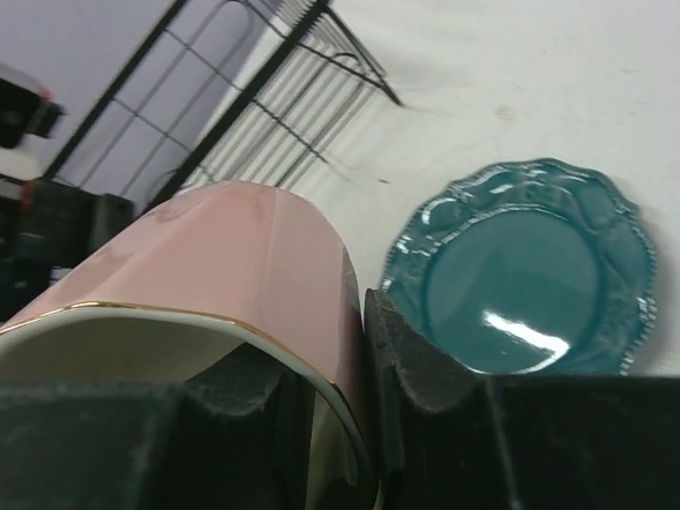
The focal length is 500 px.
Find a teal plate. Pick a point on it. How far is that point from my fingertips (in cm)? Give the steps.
Where the fingertips would meet: at (340, 299), depth ≈ 14.9 cm
Teal plate: at (518, 276), depth ≈ 36.8 cm
Ahead = object depth − fingertip depth = 36.8 − 14.9 = 21.9 cm
Right of the fingertips ≈ 12.6 cm
Down from the fingertips ≈ 1.0 cm
Total distance = √(ahead² + right² + down²) = √(21.9² + 12.6² + 1.0²) = 25.3 cm
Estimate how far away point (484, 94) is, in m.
0.475
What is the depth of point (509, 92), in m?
0.457
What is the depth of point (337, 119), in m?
0.585
